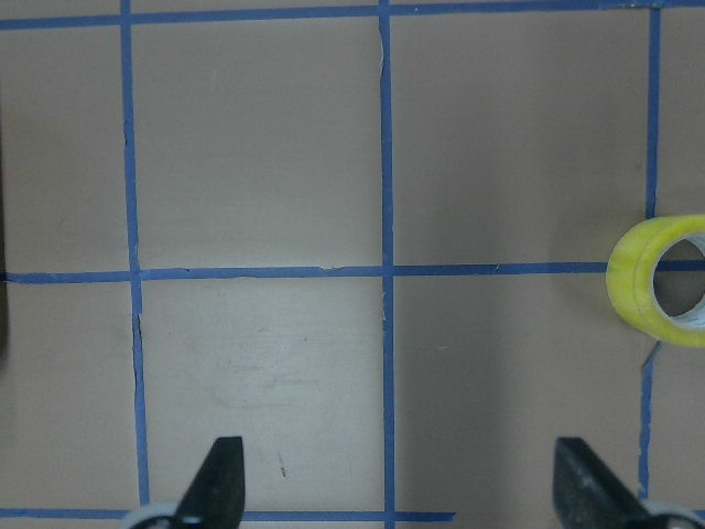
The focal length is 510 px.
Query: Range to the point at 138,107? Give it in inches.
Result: 18.8
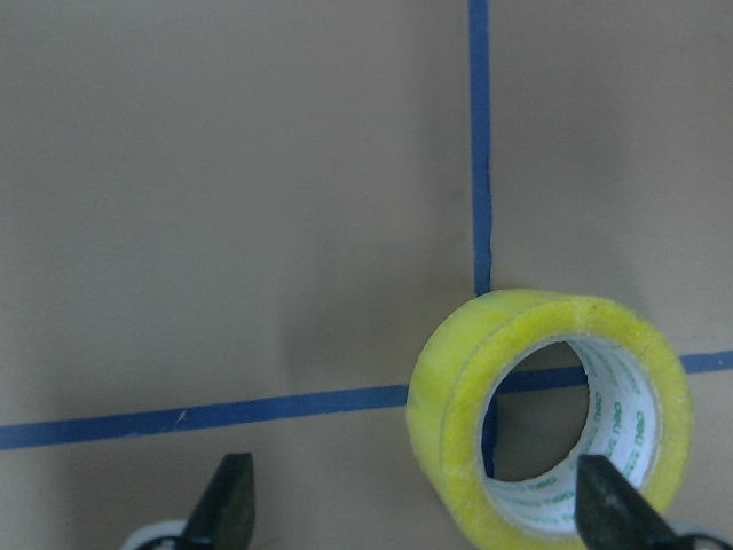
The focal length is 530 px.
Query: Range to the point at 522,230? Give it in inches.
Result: 10.4
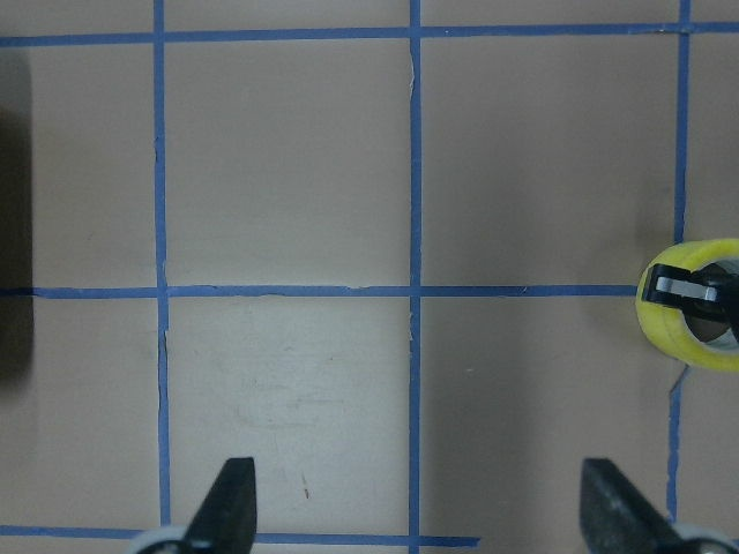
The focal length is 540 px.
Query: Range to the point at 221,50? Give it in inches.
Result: 19.6
